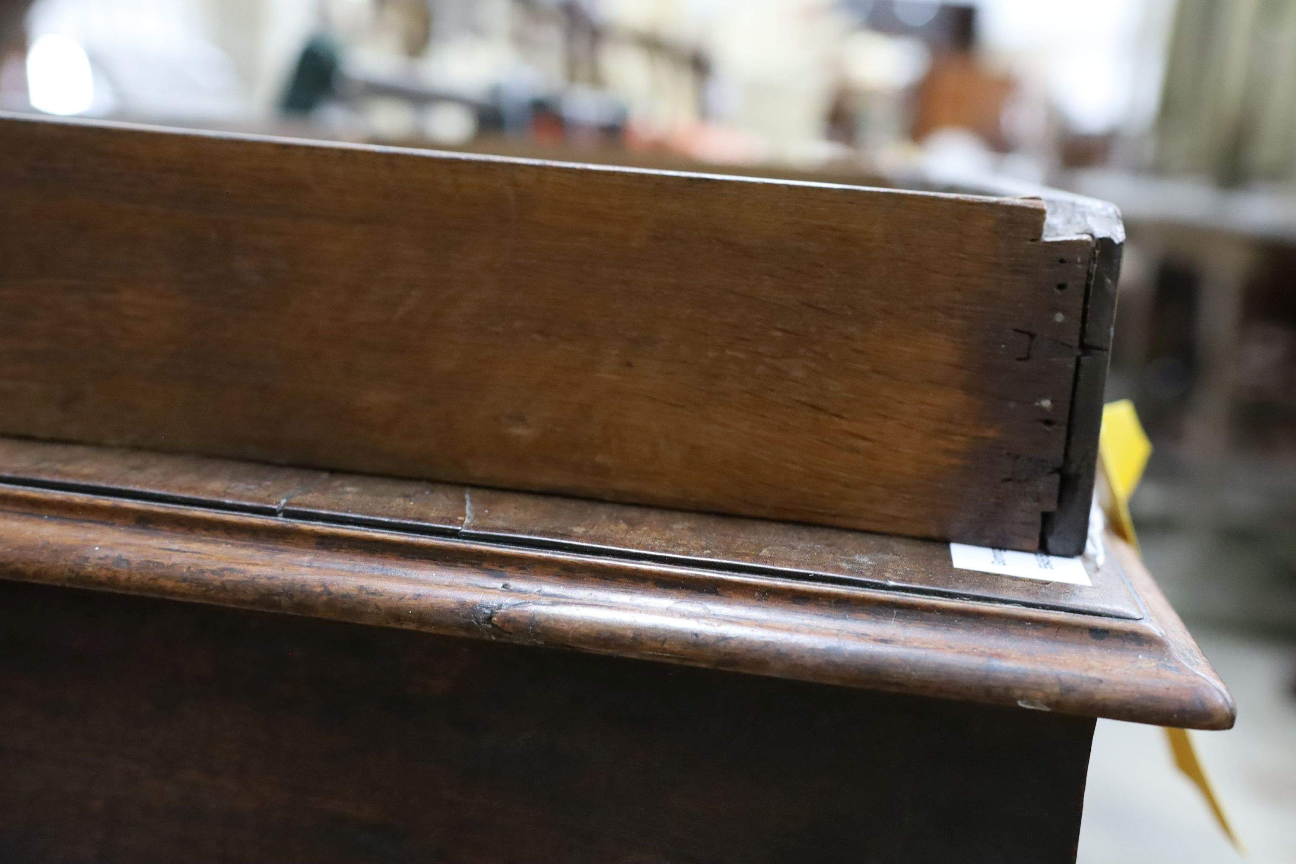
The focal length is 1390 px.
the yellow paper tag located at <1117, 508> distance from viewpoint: 460mm
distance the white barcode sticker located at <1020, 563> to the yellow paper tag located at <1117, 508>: 77mm
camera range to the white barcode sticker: 401mm
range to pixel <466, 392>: 418mm
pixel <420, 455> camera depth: 426mm
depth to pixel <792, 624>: 367mm
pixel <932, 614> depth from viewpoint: 373mm
